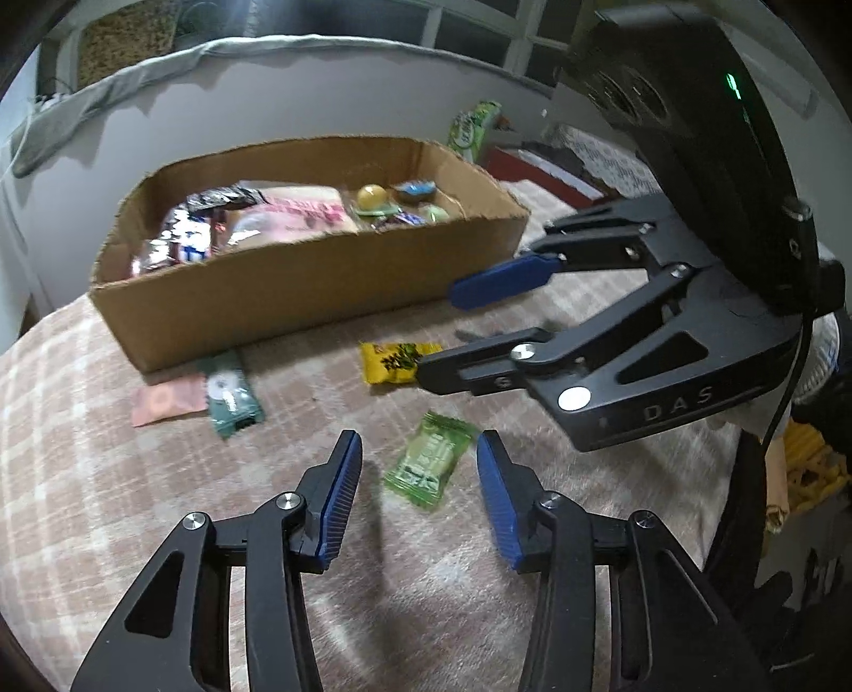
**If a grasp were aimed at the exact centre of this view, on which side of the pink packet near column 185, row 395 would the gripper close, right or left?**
right

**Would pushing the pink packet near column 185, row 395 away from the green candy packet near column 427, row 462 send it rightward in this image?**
no

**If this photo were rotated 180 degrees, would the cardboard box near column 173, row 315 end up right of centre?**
yes

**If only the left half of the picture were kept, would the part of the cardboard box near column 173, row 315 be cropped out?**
no

